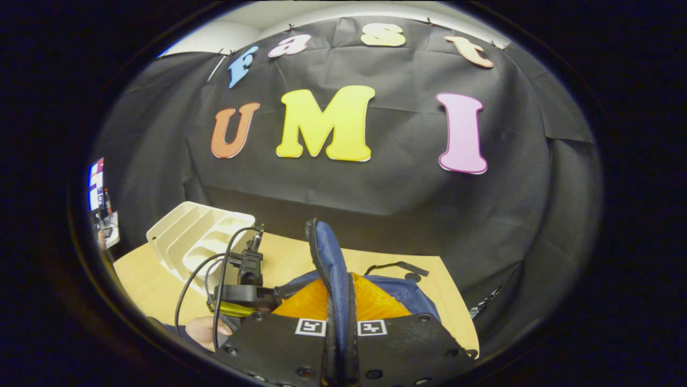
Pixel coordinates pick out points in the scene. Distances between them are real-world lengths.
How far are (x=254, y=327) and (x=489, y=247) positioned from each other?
0.738 metres

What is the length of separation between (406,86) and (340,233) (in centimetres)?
63.9

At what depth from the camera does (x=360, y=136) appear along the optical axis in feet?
1.707

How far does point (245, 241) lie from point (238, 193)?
1.425 ft

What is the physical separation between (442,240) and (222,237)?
690 millimetres

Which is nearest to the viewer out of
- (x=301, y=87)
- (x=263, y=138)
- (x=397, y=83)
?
(x=397, y=83)

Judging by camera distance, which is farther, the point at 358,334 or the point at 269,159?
the point at 269,159

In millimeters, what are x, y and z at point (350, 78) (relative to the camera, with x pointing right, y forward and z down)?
(34, 455, -523)

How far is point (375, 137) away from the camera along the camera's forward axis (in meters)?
0.507

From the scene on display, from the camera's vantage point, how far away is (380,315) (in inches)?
3.05

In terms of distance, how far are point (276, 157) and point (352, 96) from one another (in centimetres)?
37.5

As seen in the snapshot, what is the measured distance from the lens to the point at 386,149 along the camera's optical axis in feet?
1.665

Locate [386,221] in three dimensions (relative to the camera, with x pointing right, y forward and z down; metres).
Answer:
(0.151, 0.574, 0.046)

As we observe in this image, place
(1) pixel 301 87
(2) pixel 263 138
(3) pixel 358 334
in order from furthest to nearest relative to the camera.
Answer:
(2) pixel 263 138
(1) pixel 301 87
(3) pixel 358 334

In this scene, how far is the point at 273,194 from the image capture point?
0.645m

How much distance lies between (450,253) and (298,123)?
2.558 ft

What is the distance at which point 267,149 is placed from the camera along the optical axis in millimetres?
611

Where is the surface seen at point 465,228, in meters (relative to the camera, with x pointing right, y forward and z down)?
(0.433, 0.501, 0.076)

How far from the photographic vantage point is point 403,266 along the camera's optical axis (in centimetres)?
55.3

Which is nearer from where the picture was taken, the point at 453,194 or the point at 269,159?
the point at 453,194

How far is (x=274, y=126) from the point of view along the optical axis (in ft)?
1.886

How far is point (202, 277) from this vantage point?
0.231 metres

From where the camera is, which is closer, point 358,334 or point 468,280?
point 358,334
